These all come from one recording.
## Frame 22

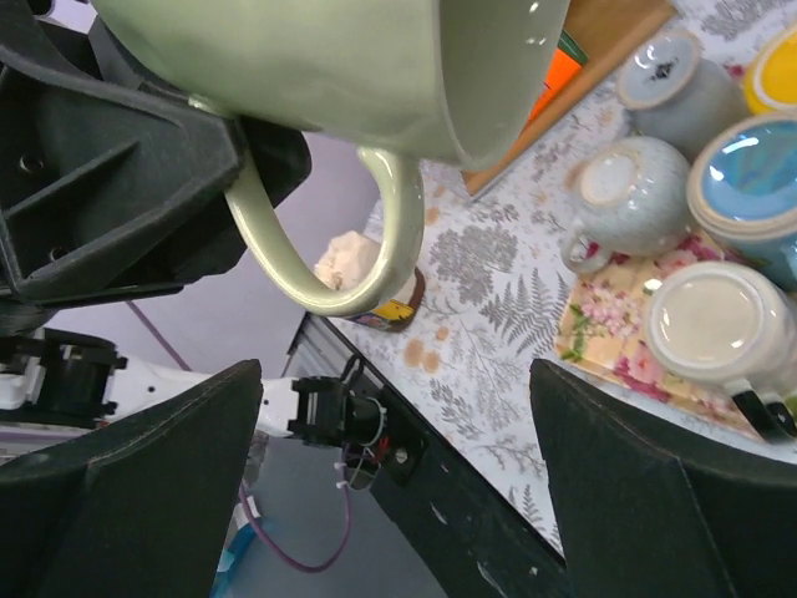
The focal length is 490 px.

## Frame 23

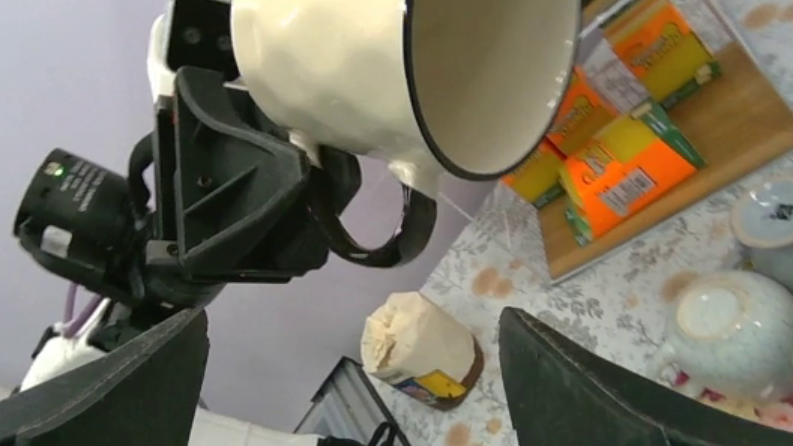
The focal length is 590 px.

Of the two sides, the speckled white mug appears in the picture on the right.
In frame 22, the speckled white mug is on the right.
